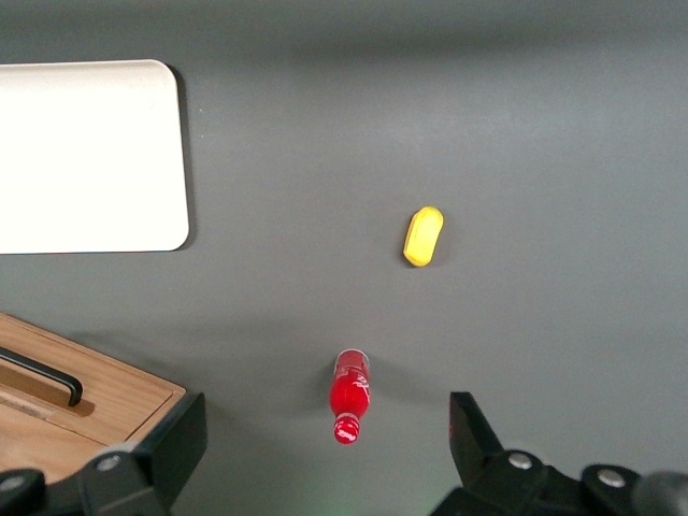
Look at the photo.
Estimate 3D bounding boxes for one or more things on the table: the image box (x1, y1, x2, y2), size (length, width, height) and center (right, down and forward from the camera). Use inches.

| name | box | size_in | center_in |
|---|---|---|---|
| red bottle | [330, 349, 370, 445] | [1.9, 1.8, 7.2] | [0.4, 6.8, 21.8] |

